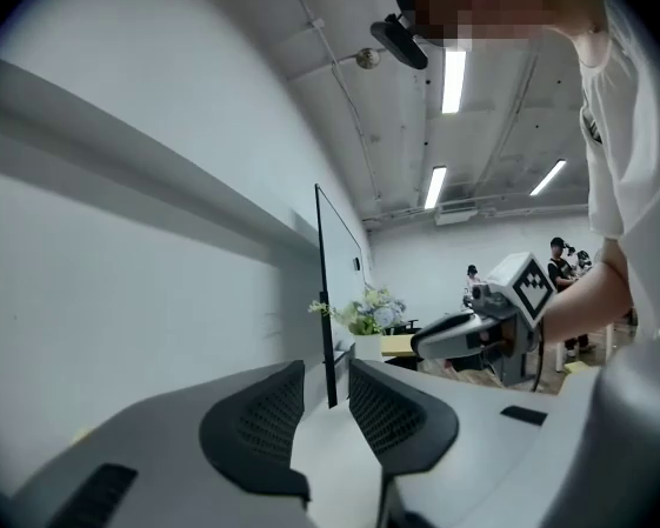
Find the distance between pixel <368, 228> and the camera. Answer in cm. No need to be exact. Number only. 511
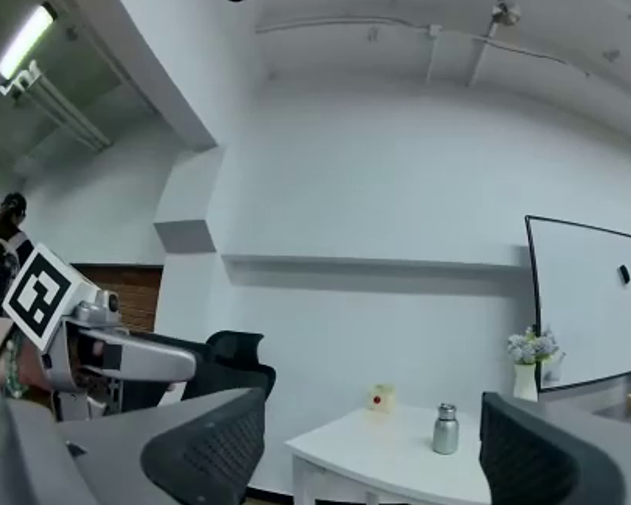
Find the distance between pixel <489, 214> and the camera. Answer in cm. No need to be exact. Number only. 116
